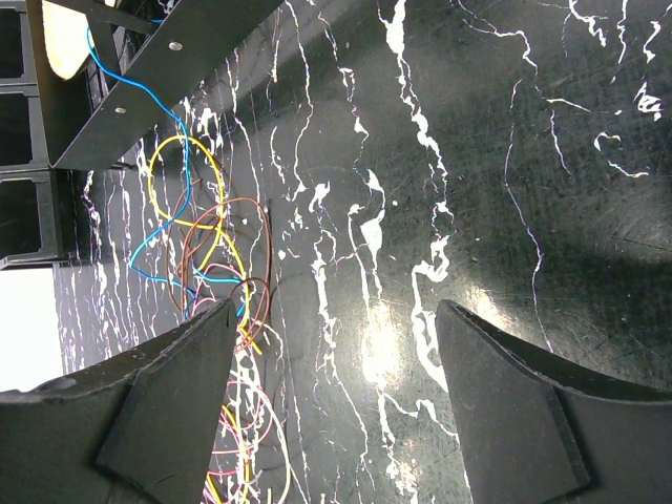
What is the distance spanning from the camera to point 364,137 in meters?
0.233

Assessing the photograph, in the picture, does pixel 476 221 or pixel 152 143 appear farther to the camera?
pixel 152 143

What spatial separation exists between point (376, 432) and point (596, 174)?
175 millimetres

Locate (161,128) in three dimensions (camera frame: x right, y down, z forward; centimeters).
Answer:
(-17.4, -12.5, 39.8)

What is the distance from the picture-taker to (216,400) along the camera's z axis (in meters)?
0.124

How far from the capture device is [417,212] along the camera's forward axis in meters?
0.213

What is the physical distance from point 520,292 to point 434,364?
0.194 feet

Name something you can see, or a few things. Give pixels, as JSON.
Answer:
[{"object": "cables", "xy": [200, 252]}]

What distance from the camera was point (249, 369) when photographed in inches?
12.60

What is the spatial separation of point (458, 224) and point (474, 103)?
0.185 ft

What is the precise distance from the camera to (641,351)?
151 millimetres

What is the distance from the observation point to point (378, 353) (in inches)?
9.22

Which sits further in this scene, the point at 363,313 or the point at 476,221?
the point at 363,313

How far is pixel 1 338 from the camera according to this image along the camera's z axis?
2.218 feet

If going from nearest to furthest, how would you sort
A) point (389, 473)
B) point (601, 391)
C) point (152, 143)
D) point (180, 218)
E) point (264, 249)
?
point (601, 391), point (389, 473), point (264, 249), point (180, 218), point (152, 143)

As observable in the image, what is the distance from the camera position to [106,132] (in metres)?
0.355

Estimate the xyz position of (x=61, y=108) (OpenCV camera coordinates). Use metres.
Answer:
(-0.296, -0.157, 0.432)

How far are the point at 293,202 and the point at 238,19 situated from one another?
11.7 centimetres
